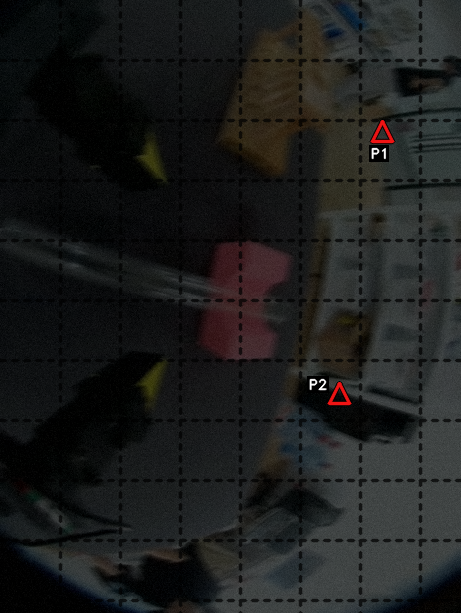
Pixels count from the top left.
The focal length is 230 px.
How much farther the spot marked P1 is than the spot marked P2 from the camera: 1.060 metres.
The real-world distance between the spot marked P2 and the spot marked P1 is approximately 4.301 metres.
